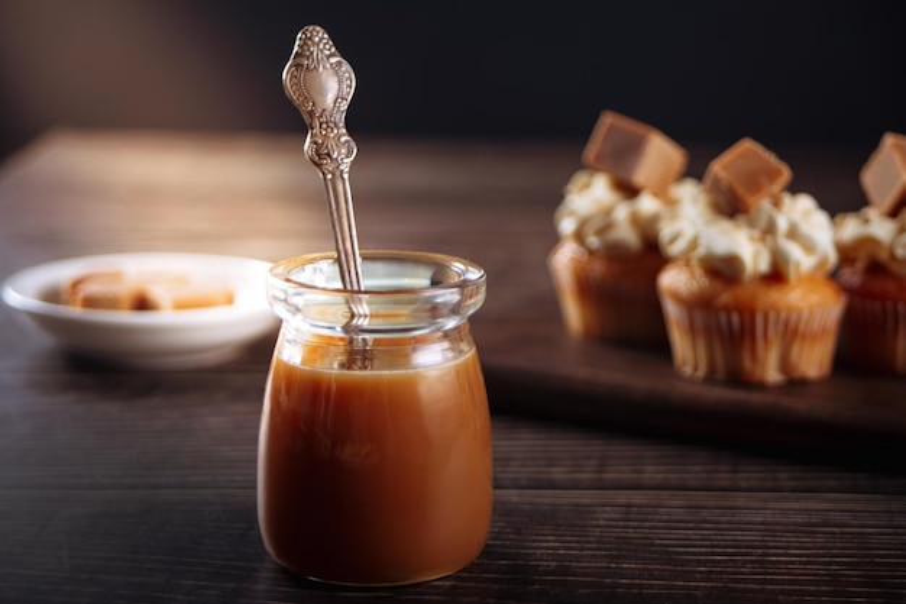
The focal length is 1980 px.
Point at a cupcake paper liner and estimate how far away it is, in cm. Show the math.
Position in the image: (753, 342)
Opposite edges: (669, 338), (835, 345)
Size in pixels = √((835 - 669)² + (345 - 338)²) = 166 px
Actual size ≈ 5.9 cm
Distance = focal length · actual size / size in pixels = 1980 · 5.9 / 166 = 70.4 cm
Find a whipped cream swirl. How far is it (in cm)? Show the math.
Position in the image: (756, 239)
Opposite edges: (660, 241), (832, 238)
Size in pixels = √((832 - 660)² + (241 - 238)²) = 172 px
Actual size ≈ 6.1 cm
Distance = focal length · actual size / size in pixels = 1980 · 6.1 / 172 = 70.2 cm
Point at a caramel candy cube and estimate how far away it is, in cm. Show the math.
Position in the image: (634, 154)
Opposite edges: (592, 135), (680, 174)
Size in pixels = √((680 - 592)² + (174 - 135)²) = 96 px
Actual size ≈ 3.8 cm
Distance = focal length · actual size / size in pixels = 1980 · 3.8 / 96 = 78.4 cm
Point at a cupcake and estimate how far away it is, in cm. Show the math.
Position in the image: (750, 278)
Opposite edges: (744, 139), (756, 383)
Size in pixels = √((756 - 744)² + (383 - 139)²) = 244 px
Actual size ≈ 8.7 cm
Distance = focal length · actual size / size in pixels = 1980 · 8.7 / 244 = 70.6 cm
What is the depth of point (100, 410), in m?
0.681
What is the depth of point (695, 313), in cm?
71.2
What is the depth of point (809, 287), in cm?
71.0
